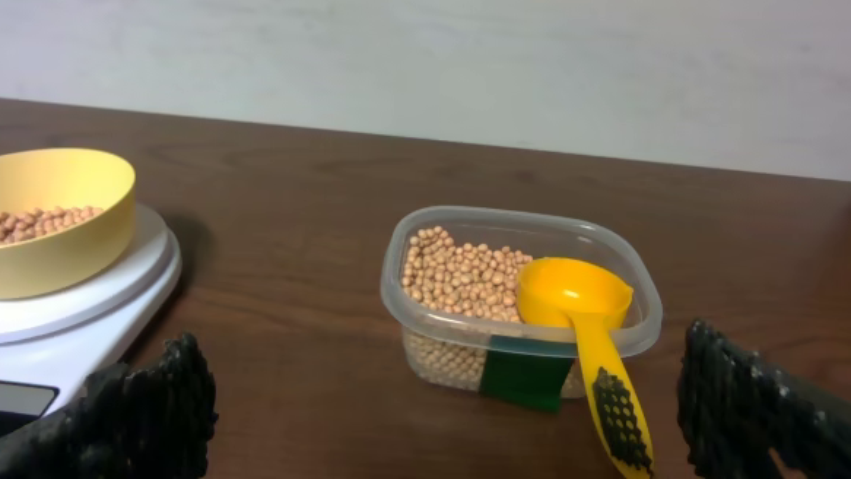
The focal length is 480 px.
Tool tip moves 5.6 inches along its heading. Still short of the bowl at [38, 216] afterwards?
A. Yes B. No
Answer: A. Yes
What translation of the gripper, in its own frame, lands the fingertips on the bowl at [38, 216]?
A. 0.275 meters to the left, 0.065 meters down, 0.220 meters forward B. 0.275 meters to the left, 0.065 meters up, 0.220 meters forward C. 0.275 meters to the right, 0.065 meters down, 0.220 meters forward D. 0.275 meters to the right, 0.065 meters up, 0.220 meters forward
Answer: A. 0.275 meters to the left, 0.065 meters down, 0.220 meters forward
